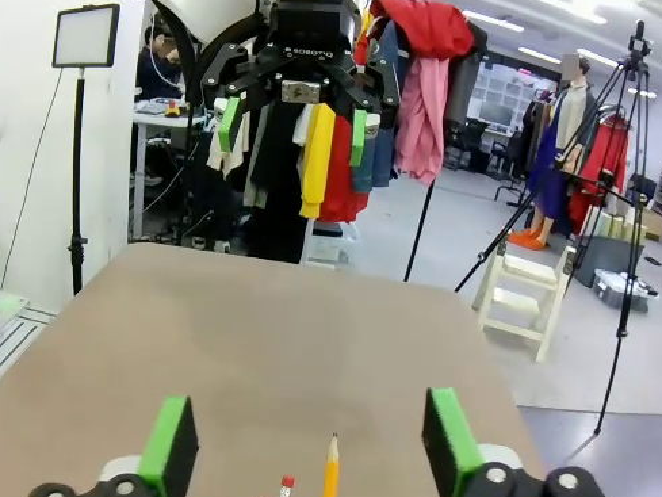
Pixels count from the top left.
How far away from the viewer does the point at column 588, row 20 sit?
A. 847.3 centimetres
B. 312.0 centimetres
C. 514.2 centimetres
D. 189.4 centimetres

C. 514.2 centimetres

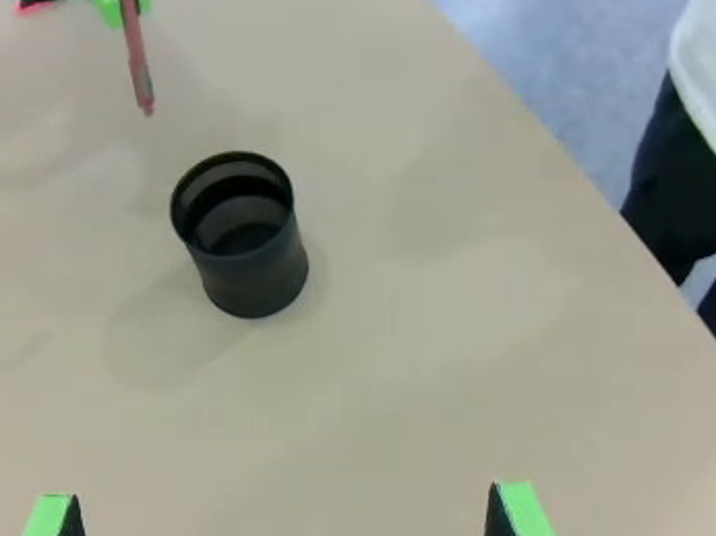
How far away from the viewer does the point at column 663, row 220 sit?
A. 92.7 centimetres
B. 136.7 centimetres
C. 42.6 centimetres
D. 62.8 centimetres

A. 92.7 centimetres

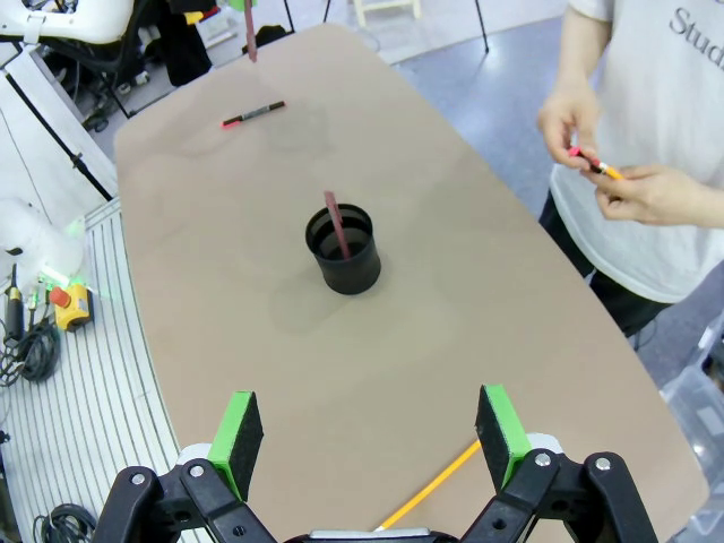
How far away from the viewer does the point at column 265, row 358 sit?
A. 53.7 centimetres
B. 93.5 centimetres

A. 53.7 centimetres

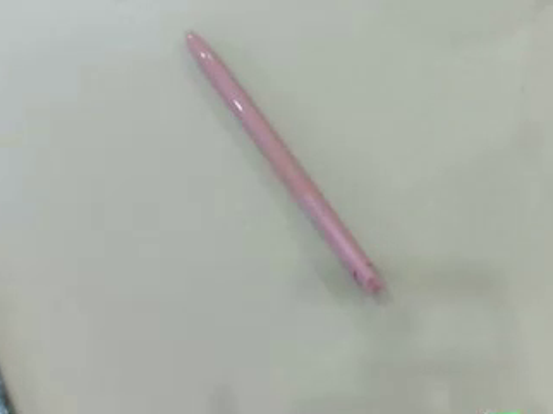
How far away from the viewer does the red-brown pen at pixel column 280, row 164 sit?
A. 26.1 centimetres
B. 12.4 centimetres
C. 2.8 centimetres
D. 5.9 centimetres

A. 26.1 centimetres

